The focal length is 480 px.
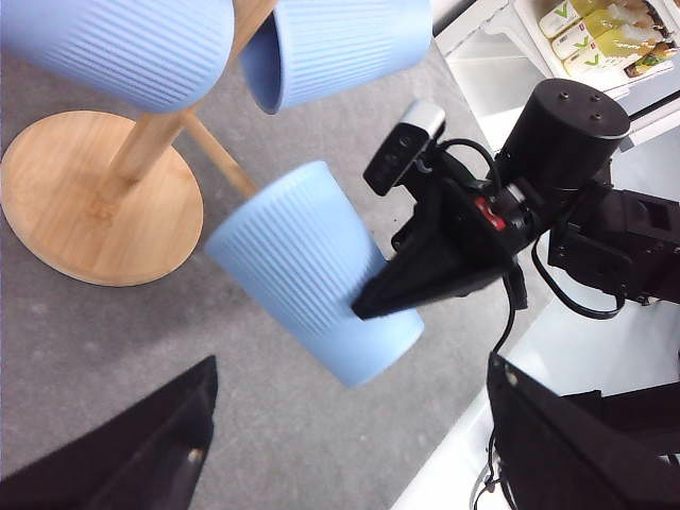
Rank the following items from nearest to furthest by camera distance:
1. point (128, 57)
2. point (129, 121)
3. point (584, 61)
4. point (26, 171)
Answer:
point (128, 57), point (26, 171), point (129, 121), point (584, 61)

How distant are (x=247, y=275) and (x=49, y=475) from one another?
0.526 ft

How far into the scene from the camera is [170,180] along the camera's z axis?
0.428 metres

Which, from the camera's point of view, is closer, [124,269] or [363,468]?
[124,269]

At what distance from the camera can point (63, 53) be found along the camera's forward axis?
0.180 metres

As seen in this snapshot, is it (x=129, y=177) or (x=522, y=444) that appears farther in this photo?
(x=129, y=177)

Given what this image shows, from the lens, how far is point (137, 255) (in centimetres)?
38.7

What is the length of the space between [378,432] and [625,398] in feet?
0.965

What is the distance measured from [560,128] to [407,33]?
111mm

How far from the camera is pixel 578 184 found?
0.940 ft

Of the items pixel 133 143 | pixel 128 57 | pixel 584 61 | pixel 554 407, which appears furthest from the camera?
pixel 584 61

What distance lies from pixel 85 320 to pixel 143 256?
0.211 ft

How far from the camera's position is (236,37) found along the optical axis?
0.249 metres

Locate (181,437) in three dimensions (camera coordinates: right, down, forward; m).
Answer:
(-0.035, 0.037, 0.099)

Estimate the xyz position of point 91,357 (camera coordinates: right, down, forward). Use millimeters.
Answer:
(-188, 74, 350)

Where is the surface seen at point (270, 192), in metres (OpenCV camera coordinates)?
(-0.037, -0.027, 0.213)

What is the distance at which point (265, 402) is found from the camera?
1.390 ft

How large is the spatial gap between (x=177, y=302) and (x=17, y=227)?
0.410 feet

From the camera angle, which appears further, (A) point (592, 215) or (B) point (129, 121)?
(B) point (129, 121)

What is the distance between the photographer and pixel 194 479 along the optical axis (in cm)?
10.8

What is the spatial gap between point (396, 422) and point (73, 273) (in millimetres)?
341

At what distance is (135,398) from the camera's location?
358 mm

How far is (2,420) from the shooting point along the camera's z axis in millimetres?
303
